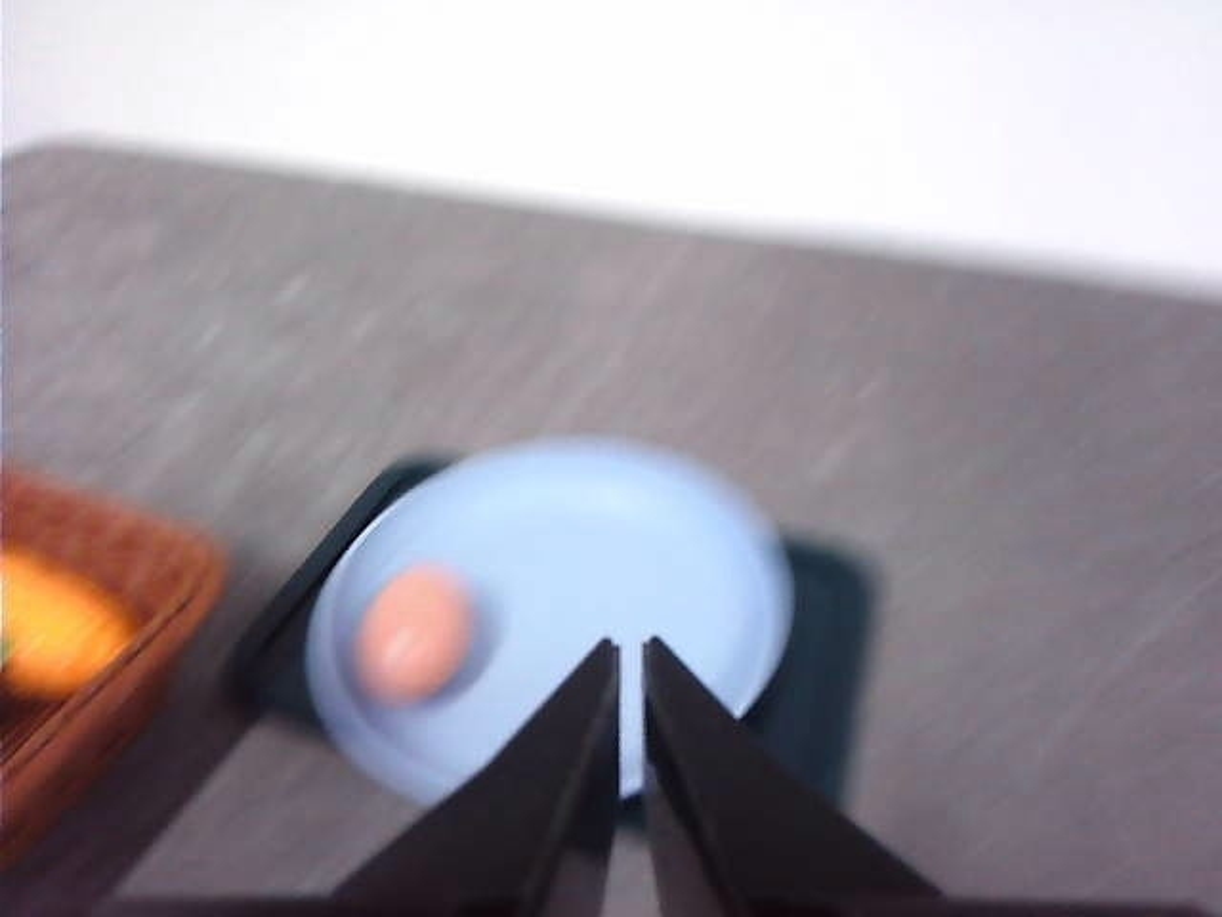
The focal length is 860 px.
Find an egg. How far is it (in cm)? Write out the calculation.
Pixel: (413, 635)
Endpoints: (412, 568), (412, 700)
Span in the image = 700 - 568 = 132 px
True span: about 5.3 cm
Depth = focal length * true span / span in the image = 860 * 5.3 / 132 = 34.5 cm
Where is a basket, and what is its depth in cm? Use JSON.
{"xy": [149, 562], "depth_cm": 36.1}
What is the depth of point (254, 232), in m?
0.710
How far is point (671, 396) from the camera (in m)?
0.537
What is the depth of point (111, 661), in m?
0.308
